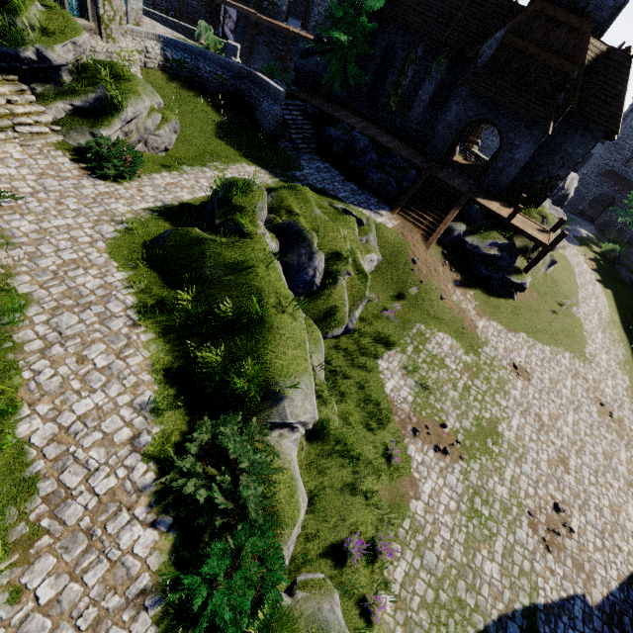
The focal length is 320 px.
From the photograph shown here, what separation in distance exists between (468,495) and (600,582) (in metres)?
5.09

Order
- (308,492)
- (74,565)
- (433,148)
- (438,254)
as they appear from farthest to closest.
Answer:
(433,148) → (438,254) → (308,492) → (74,565)

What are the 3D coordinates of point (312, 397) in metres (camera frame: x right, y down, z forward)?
(-0.12, 2.11, 8.28)

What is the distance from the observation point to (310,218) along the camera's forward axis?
14.6 metres

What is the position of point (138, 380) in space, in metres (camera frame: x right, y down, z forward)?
(-4.03, 1.45, 7.18)

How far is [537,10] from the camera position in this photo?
1698cm

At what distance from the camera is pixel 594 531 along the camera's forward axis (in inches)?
471

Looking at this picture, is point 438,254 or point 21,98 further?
point 438,254

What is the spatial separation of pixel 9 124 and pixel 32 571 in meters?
13.2

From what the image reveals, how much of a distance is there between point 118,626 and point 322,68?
97.7ft

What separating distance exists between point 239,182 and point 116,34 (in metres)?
13.4

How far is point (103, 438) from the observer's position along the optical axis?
6.30 metres

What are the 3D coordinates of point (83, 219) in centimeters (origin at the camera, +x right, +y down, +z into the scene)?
(-728, -305, 990)

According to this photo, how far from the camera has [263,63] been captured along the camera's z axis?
3700 centimetres

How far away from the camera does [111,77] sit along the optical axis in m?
13.2

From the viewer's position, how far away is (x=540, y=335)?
20031 millimetres

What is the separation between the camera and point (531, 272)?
78.9ft

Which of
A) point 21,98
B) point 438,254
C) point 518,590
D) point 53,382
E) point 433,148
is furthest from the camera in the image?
point 433,148

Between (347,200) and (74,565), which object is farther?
(347,200)

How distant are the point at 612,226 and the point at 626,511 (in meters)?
49.5

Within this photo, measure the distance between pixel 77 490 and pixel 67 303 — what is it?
14.2ft

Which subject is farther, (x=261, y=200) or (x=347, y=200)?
(x=347, y=200)

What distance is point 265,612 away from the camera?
577cm
